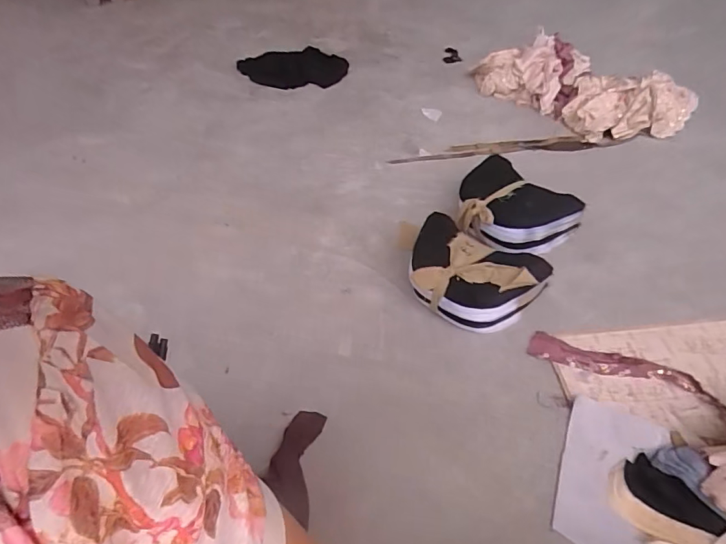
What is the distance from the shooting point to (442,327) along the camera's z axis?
3.278ft

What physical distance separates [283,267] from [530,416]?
66.6 cm

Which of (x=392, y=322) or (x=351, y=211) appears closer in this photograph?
(x=392, y=322)

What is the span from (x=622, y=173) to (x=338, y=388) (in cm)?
109.6

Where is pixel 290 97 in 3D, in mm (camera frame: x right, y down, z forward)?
(-275, -664, 1696)

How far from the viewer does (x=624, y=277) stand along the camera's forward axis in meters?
1.08

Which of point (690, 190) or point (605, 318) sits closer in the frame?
point (605, 318)

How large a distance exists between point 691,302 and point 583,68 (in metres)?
0.96

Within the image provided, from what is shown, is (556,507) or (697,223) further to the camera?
(697,223)

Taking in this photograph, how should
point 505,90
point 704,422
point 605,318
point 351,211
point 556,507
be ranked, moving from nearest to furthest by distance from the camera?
point 556,507 → point 704,422 → point 605,318 → point 351,211 → point 505,90

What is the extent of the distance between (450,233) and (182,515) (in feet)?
2.97

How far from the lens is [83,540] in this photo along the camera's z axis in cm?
16.0

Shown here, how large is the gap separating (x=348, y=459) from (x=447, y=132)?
44.20 inches

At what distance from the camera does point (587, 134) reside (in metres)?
1.45

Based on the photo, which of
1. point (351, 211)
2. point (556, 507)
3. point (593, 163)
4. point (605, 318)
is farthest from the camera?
point (593, 163)

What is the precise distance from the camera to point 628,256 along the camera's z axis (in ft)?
3.68

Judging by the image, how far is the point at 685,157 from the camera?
4.638 feet

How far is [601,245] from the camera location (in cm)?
114.1

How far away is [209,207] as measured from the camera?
1.30 meters

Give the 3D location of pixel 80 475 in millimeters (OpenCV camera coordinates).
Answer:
(-103, 74, 162)

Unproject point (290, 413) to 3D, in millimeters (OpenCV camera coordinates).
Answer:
(-143, 282, 886)

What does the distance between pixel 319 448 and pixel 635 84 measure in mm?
1492

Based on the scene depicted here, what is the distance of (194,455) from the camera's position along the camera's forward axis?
0.20 metres
